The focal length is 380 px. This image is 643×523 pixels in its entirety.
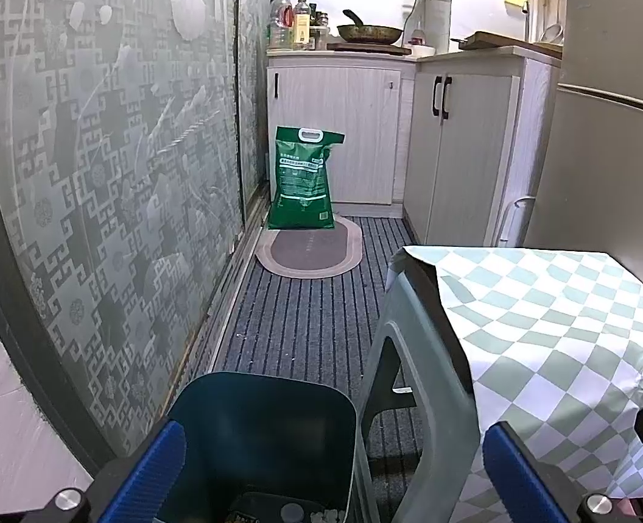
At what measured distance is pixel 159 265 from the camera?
57.2cm

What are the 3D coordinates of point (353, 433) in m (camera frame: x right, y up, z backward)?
(0.038, -0.203, -0.409)

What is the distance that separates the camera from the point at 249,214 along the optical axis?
54.28 inches

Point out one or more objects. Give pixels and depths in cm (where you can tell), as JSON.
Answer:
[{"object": "translucent plastic stool", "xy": [413, 430]}, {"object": "green bag", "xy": [303, 178], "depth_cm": 147.8}, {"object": "dark teal trash bin", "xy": [267, 443], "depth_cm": 49.8}, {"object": "patterned glass sliding door", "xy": [108, 156]}]

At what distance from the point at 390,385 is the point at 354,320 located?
46.9cm

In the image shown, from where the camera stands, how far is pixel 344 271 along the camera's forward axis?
4.094ft

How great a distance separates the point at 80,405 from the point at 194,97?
602 millimetres

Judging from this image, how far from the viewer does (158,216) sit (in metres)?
0.56

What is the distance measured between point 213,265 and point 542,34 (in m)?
1.51

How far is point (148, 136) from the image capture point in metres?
0.51

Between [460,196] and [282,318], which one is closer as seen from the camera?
[460,196]

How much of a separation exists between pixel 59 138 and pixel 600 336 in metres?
0.55

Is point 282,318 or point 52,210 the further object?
point 282,318

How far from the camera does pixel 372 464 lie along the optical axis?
62.2 cm

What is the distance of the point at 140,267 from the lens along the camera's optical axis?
509 mm

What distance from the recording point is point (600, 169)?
435mm

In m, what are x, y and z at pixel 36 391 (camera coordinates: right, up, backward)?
(-0.250, -0.100, -0.240)

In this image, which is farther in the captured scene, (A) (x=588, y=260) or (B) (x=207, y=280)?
(B) (x=207, y=280)
